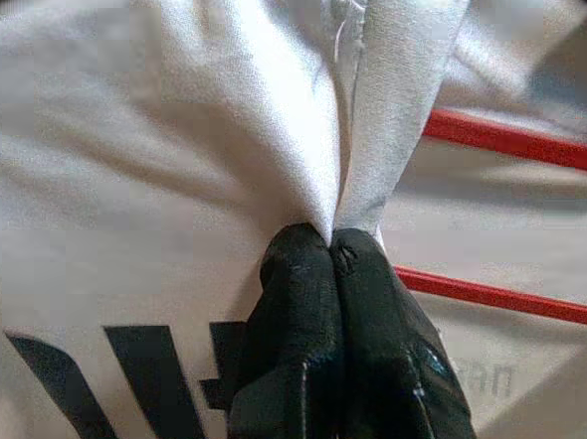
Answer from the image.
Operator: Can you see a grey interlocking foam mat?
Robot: No
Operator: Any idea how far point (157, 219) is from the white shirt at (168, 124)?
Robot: ~2.7 centimeters
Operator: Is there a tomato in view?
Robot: No
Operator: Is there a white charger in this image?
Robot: No
